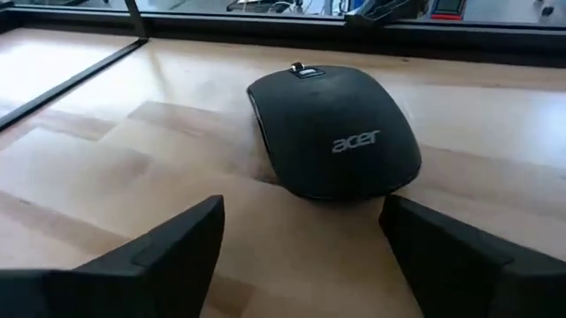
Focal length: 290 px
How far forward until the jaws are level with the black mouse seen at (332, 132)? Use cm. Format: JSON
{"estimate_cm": 3.3}
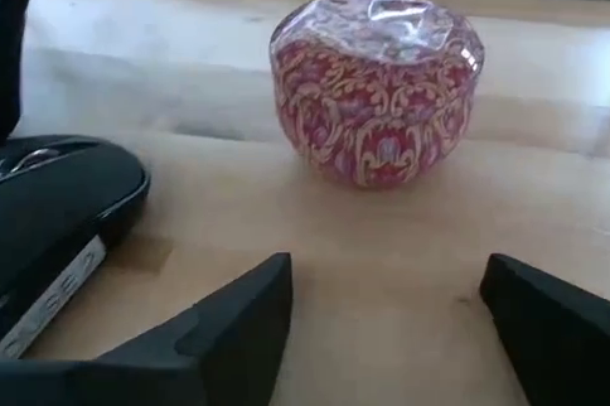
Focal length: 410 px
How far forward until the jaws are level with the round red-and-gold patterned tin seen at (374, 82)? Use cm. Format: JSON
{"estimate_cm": 1.4}
